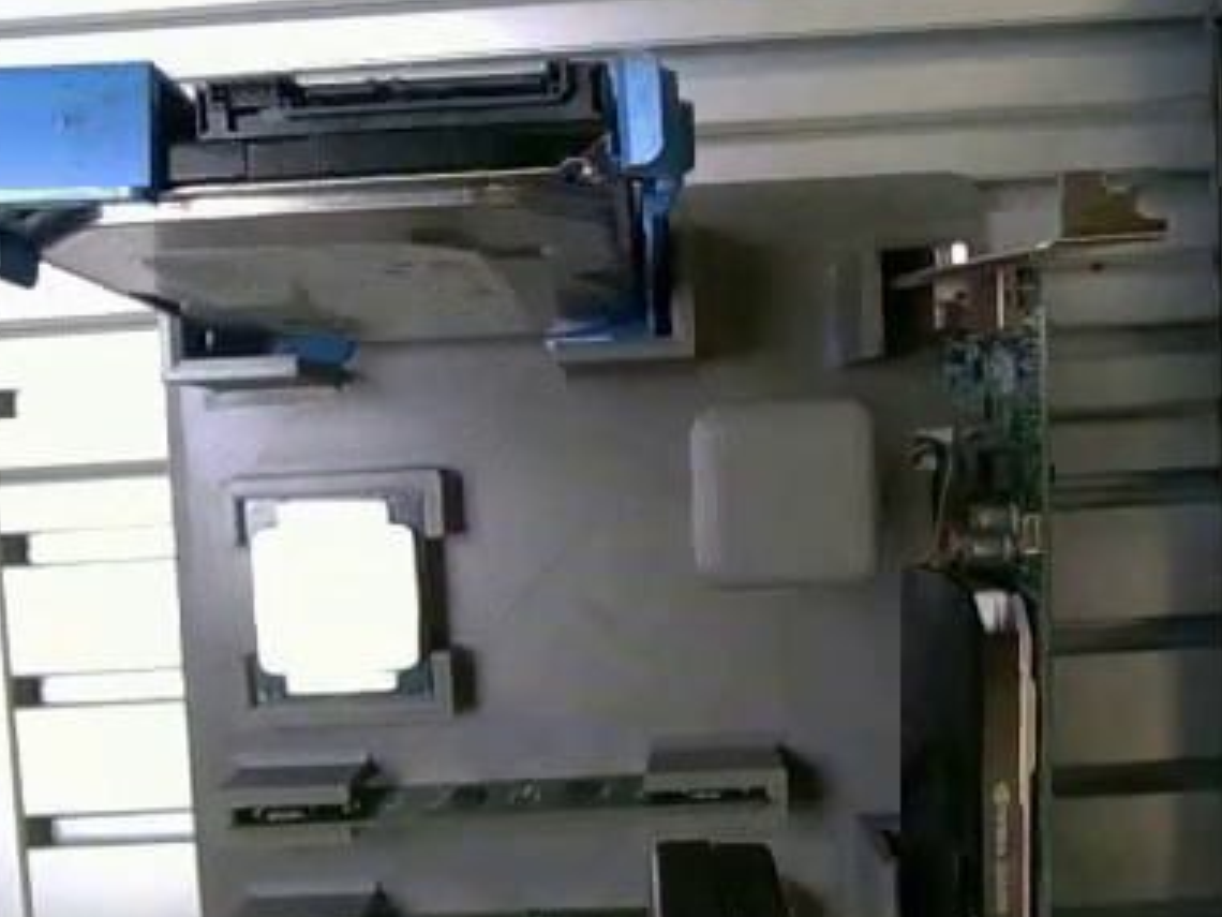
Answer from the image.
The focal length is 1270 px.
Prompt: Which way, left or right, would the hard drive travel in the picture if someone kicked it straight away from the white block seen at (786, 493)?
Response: left

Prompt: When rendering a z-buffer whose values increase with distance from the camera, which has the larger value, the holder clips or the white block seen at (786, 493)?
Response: the holder clips

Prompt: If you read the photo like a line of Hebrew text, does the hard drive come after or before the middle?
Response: after

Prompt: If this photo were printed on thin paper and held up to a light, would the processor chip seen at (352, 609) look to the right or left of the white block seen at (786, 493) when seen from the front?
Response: left

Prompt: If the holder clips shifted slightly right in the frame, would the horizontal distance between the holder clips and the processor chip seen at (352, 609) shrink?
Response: no

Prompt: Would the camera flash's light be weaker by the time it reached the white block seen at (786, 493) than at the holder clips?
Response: no

